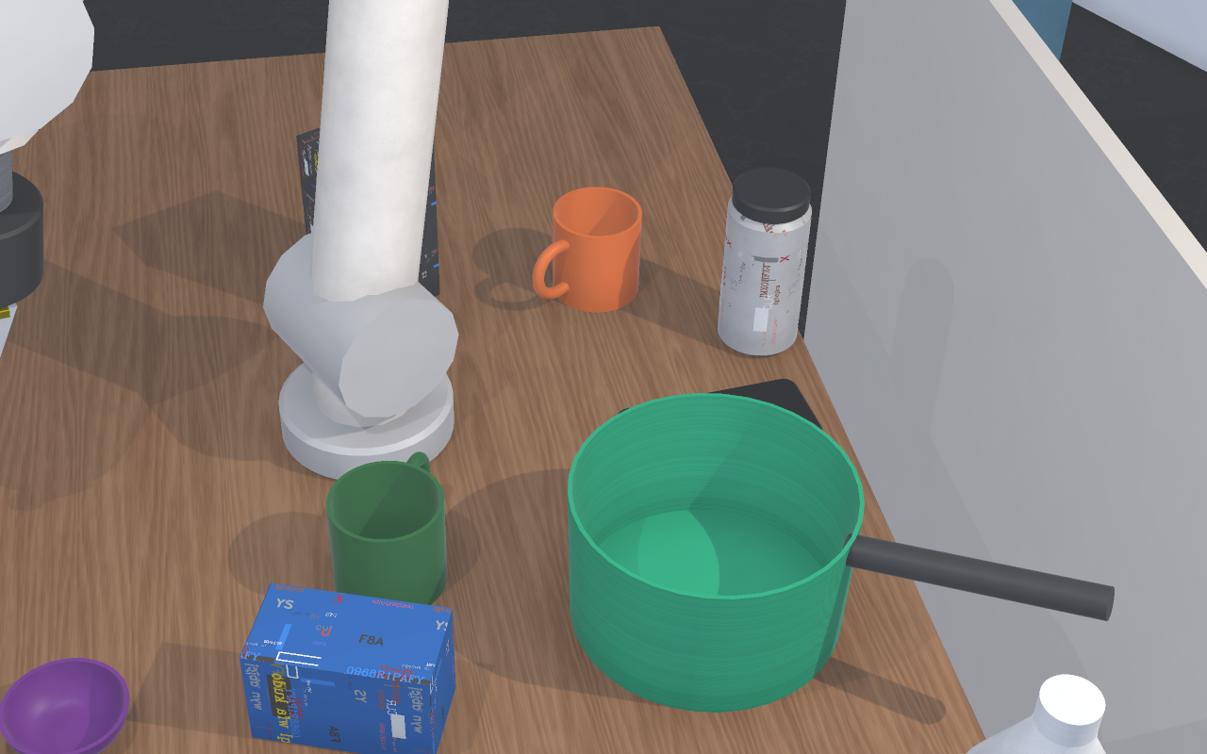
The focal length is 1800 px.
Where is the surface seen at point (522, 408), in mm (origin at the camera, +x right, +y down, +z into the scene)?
(-65, 25, 1446)

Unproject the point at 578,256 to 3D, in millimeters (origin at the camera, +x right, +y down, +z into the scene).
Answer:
(-21, -101, 1510)

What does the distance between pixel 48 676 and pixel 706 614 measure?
0.439m

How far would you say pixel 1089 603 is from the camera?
43.71 inches

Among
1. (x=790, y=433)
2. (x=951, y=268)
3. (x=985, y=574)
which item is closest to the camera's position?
(x=985, y=574)

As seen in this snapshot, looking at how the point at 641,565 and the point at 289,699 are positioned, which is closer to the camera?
the point at 289,699

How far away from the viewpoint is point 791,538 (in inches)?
52.60

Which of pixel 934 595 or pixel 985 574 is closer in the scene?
pixel 985 574

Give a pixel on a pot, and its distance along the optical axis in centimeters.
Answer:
[736,534], 133.7 centimeters

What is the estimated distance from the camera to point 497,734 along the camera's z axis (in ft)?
3.920

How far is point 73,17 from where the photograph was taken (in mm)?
985

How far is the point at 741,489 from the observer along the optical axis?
1.338 m

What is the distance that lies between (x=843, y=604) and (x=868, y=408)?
0.838m

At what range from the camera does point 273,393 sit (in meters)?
1.452

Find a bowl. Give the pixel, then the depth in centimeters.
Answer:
[65,708], 119.7 centimeters

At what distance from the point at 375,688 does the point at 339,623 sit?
0.052 m

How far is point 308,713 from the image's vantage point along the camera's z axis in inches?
45.71

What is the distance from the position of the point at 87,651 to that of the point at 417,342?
318mm

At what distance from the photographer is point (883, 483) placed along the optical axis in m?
2.027
